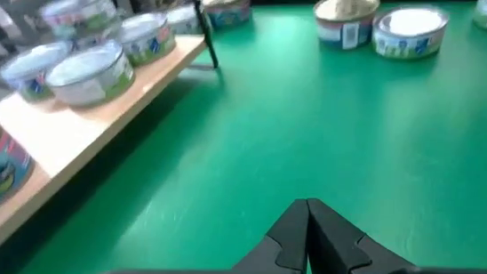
the can at (91, 76) lateral offset from the jaws: left 8.0 inches
the tuna tin at (410, 28) lateral offset from the jaws: right 5.5 inches
forward gap from the jaw tips along the tool axis to the can at (91, 76): 7.9 inches
gripper advance to level with the tuna tin at (410, 28): 10.9 inches
